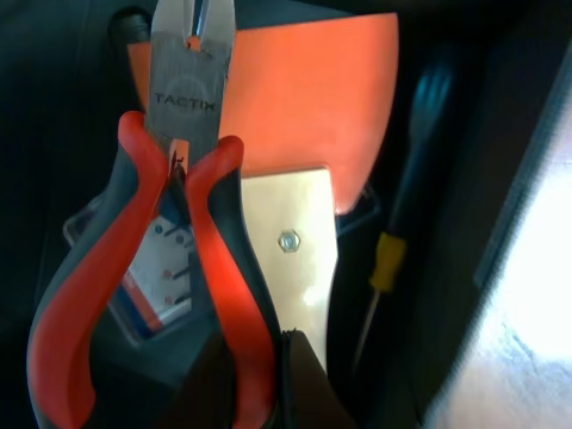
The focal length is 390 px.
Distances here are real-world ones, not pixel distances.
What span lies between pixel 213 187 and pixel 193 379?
3.5 cm

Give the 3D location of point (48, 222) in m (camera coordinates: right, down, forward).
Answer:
(-0.126, 0.004, 0.197)

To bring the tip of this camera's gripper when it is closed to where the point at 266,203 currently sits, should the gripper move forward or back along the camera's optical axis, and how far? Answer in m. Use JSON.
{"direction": "forward", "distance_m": 0.040}

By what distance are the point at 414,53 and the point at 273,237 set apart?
9.1 centimetres

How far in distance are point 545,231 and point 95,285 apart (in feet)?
0.541

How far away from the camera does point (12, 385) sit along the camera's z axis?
0.534 feet

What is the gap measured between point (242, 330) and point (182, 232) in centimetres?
10.7

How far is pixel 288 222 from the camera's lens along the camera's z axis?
0.445 ft

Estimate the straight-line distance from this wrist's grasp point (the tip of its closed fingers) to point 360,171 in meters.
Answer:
0.072

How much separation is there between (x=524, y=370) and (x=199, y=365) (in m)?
0.155

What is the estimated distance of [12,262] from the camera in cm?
17.8

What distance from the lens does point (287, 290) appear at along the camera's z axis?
5.39 inches

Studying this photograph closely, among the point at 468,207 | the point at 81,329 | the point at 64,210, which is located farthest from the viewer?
the point at 64,210

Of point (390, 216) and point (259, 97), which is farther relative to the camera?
point (390, 216)

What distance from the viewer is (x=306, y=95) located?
133 mm

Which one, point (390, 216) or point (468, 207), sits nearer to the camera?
point (468, 207)

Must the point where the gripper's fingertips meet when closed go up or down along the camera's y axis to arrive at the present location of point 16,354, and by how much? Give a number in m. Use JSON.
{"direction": "down", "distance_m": 0.035}

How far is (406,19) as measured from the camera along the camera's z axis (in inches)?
5.97

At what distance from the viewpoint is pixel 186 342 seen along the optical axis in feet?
0.624

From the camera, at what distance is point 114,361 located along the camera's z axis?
0.199 m

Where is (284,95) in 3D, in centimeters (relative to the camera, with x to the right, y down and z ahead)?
(-0.1, -4.1, 13.3)

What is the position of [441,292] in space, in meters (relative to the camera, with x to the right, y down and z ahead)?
(0.045, 0.023, 0.115)

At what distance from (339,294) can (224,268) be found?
4.22 inches

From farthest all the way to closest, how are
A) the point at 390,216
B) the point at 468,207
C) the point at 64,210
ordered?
the point at 64,210, the point at 390,216, the point at 468,207

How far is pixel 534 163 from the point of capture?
0.083 metres

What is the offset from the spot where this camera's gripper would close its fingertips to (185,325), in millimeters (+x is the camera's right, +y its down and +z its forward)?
(-43, 21, 94)

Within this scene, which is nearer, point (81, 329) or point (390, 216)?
point (81, 329)
